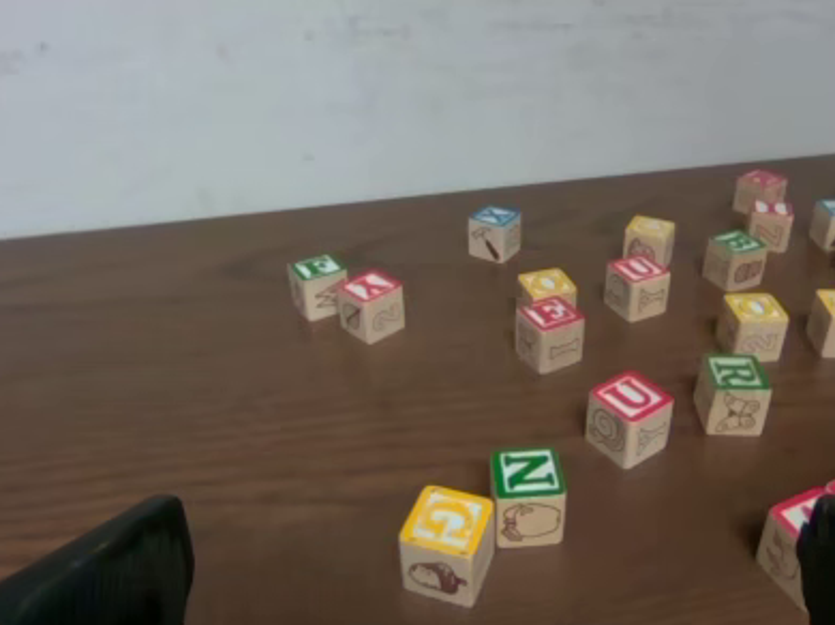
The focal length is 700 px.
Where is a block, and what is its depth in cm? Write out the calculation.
Position in the image: (450, 525)
Opposite edges: (433, 598), (459, 492)
Span in pixels = sqrt((459 - 433)**2 + (598 - 492)**2) = 109 px
Physical span ~ 4.1 cm
Depth = focal length * physical span / span in pixels = 700 * 4.1 / 109 = 26.3 cm
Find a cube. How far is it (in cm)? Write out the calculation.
Position in the image: (525, 469)
Opposite edges: (526, 450), (532, 544)
Span in pixels = sqrt((532 - 526)**2 + (544 - 450)**2) = 94 px
Physical span ~ 3.9 cm
Depth = focal length * physical span / span in pixels = 700 * 3.9 / 94 = 29.0 cm
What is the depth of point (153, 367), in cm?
40.8
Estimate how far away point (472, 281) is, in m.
0.492
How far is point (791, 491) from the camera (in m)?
0.324
